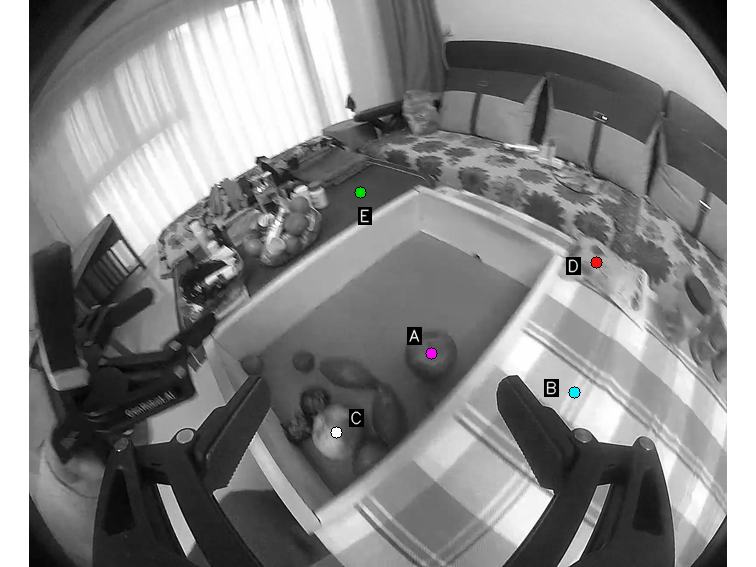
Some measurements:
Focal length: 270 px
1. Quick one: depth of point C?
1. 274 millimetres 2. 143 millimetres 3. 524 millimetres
1
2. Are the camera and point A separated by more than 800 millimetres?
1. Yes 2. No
2
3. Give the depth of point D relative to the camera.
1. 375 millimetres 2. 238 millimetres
1
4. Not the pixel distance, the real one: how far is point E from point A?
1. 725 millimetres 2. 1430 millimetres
1
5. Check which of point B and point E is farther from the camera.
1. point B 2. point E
2
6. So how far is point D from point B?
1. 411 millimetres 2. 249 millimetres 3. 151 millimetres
2
